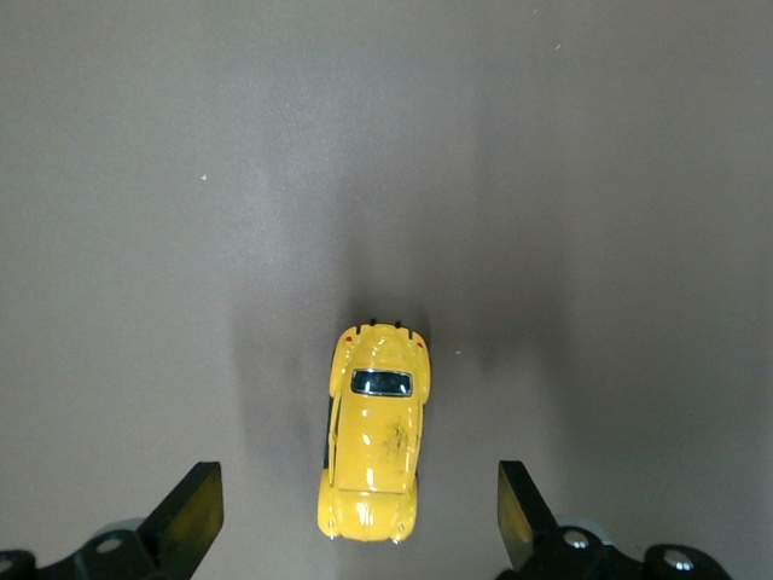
The longest measurement of the yellow beetle car is around 0.094 m.
The real-world width of the yellow beetle car is close to 0.039 m.
The camera sees the yellow beetle car at a depth of 0.199 m.
